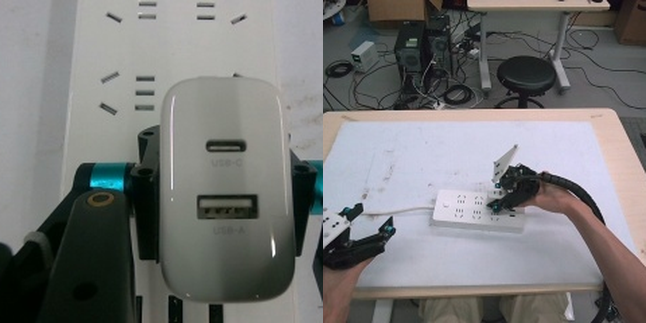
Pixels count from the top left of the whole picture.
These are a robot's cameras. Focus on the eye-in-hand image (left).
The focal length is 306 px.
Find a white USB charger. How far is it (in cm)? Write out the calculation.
Location: (229, 190)
Edges: (227, 78), (227, 302)
Size in the image = 302 − 78 = 224 px
True size ≈ 5.4 cm
Distance from the camera = focal length × true size ÷ size in the image = 306 × 5.4 ÷ 224 = 7.4 cm
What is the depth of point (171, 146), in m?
0.075
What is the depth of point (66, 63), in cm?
15.7
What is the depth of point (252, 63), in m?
0.127
